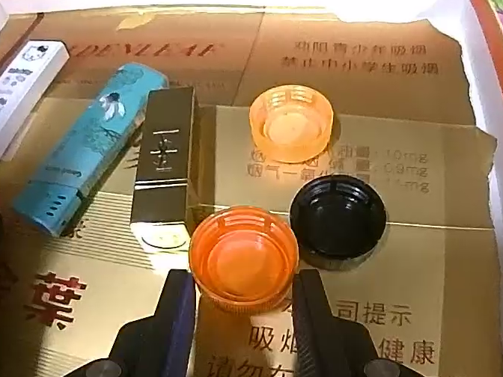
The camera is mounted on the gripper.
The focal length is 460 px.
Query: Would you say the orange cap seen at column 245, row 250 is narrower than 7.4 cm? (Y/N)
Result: Y
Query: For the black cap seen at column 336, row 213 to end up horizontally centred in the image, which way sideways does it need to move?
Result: left
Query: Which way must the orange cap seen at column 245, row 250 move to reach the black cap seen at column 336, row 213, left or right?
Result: right
